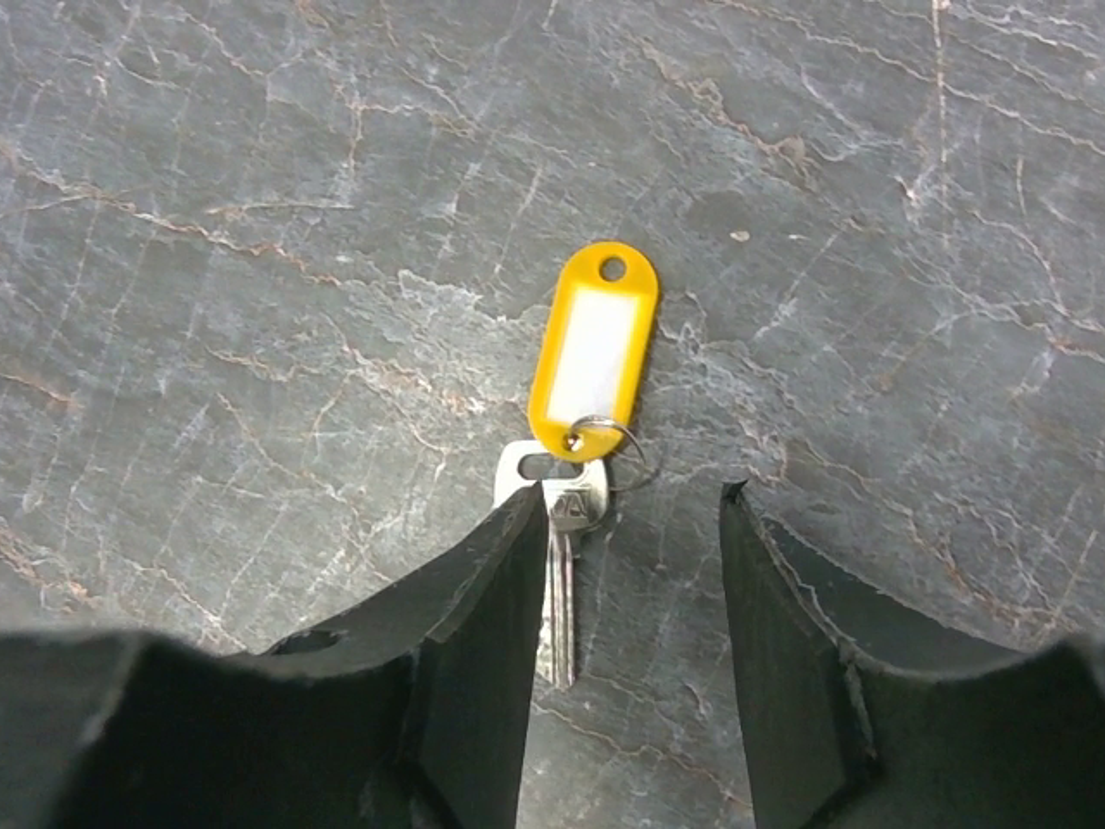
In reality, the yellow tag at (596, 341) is 0.022 meters wide.
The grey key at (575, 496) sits 0.160 meters from the camera.
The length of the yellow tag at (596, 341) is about 0.049 meters.
